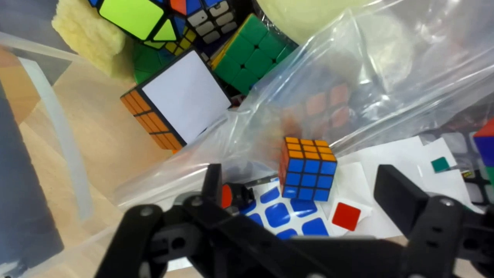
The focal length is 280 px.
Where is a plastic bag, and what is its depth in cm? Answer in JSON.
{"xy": [396, 63], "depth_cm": 18.2}
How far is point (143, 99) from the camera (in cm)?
18.8
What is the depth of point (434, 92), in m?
0.182
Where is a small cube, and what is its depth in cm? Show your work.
Pixel: (307, 163)
Opposite edges: (304, 199), (310, 139)
Span in pixels = √((310 - 304)² + (199 - 139)²) = 60 px
Physical span ≈ 4.0 cm
Distance from the camera = focal length × physical span / span in pixels = 280 × 4.0 / 60 = 18.7 cm
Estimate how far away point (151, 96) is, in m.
0.190
